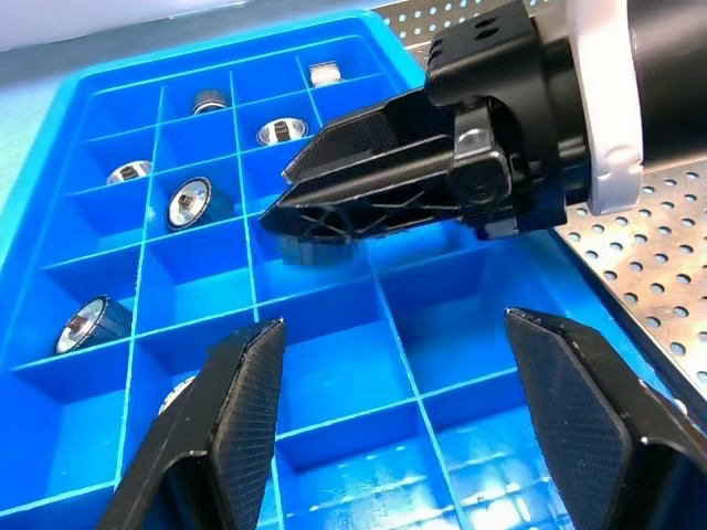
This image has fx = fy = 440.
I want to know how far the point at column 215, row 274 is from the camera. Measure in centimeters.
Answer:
It's 23.8 cm away.
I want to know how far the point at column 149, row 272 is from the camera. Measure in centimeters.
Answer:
It's 20.8 cm away.
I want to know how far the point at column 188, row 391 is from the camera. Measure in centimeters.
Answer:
It's 7.2 cm away.
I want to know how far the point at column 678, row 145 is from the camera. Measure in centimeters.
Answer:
It's 11.1 cm away.
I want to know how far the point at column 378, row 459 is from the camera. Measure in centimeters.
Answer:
It's 17.9 cm away.
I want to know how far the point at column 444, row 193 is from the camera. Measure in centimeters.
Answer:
It's 13.3 cm away.
